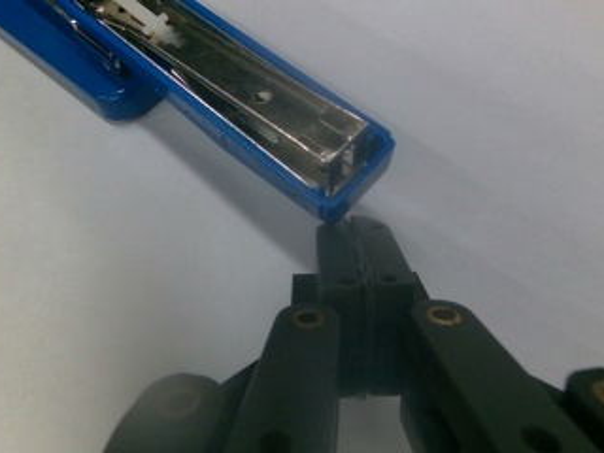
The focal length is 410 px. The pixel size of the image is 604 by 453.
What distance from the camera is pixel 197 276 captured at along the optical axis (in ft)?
0.386

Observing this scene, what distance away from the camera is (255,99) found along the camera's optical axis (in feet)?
0.317

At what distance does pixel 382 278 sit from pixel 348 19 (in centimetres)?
11.2

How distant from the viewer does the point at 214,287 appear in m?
0.116

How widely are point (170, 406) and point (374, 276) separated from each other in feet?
0.134

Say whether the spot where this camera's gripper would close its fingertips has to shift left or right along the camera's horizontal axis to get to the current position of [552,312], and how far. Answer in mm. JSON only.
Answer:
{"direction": "right", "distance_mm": 55}

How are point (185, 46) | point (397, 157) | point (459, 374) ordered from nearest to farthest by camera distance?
point (459, 374), point (185, 46), point (397, 157)

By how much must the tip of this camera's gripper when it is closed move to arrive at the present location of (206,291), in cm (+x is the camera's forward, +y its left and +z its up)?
(0.4, 3.8, -1.2)

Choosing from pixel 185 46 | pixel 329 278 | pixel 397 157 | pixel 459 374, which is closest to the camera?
pixel 459 374

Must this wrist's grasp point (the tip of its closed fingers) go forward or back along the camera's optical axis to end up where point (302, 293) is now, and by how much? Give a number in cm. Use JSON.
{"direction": "back", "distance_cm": 3.0}

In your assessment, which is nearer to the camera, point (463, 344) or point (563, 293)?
point (463, 344)

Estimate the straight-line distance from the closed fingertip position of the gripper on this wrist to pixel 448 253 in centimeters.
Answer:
3.0

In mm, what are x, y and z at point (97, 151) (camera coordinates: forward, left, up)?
(136, 67, 24)

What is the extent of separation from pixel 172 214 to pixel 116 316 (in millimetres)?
33

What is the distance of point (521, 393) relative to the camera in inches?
2.03

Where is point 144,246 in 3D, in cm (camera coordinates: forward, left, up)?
(12.2, 4.6, -0.6)

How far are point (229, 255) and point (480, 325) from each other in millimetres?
74

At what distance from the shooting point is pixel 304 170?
89 millimetres

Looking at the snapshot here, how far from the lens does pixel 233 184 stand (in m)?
0.128

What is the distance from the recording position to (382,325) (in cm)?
7.5

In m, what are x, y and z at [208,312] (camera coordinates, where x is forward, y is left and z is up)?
(0.114, 0.026, -0.024)

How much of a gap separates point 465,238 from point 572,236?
1.19 inches

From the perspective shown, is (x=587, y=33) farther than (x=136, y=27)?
Yes

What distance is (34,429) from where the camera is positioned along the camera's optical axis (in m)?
0.106

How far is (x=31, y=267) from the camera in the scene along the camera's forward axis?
12.3cm

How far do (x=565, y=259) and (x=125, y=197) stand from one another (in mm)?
131
